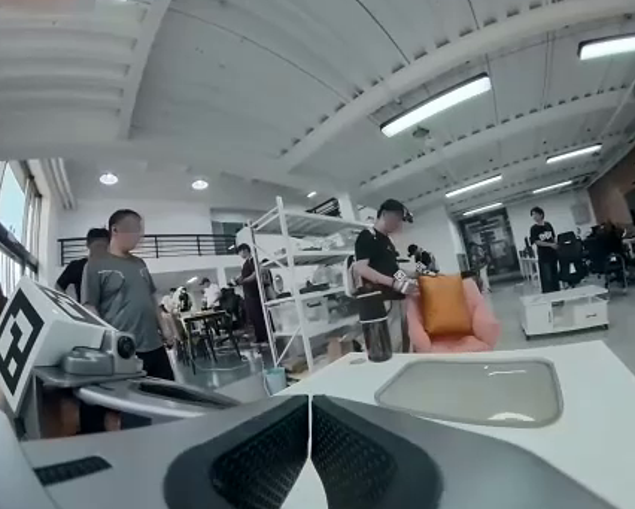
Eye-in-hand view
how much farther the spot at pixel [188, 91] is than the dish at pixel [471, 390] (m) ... 1.33
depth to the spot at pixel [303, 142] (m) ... 2.78
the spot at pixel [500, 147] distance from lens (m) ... 3.42
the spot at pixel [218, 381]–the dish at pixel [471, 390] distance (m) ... 2.68
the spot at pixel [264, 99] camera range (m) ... 2.06
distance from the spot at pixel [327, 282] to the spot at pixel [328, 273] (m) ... 0.22
